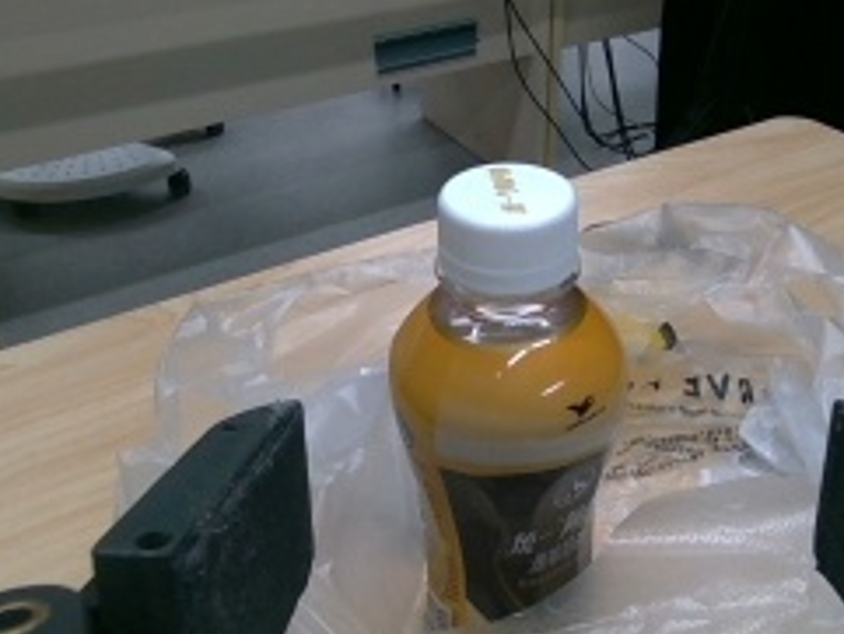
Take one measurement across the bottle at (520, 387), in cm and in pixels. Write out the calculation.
Actual span ~ 5.4 cm
Opposite edges: (397, 408), (625, 371)
Apparent span = sqrt((625 - 397)**2 + (408 - 371)**2) = 231 px
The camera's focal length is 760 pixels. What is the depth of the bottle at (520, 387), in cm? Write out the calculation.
Depth = focal length * actual span / apparent span = 760 * 5.4 / 231 = 17.8 cm
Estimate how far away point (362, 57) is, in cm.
137.1
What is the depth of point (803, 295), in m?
0.304
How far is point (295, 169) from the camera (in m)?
1.883
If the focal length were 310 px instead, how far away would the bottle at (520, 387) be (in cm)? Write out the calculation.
Depth = focal length * actual span / apparent span = 310 * 5.4 / 231 = 7.2 cm
